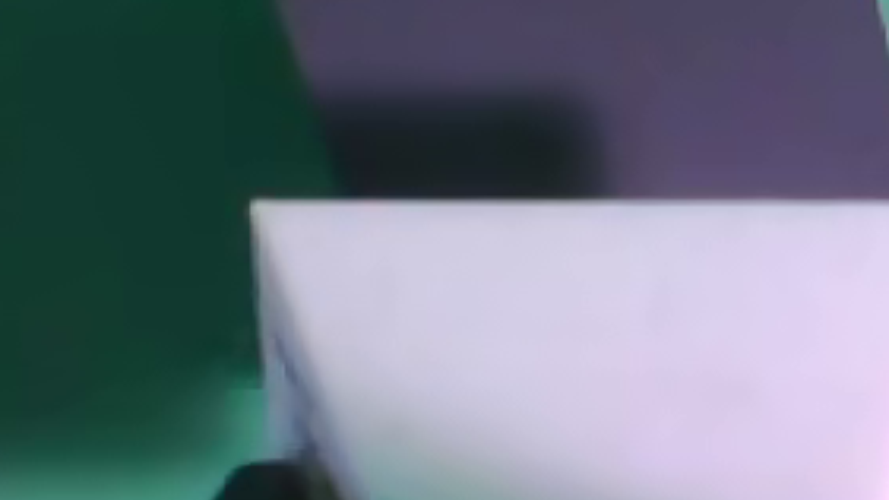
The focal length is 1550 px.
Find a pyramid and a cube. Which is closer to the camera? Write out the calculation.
Pyramid: at (631, 365), depth ≈ 11.1 cm
Cube: at (631, 49), depth ≈ 15.2 cm
Compare the depths: 11.1 < 15.2
Answer: pyramid
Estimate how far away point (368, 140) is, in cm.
15.2
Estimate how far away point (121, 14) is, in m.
0.206
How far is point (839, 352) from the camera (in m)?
0.112
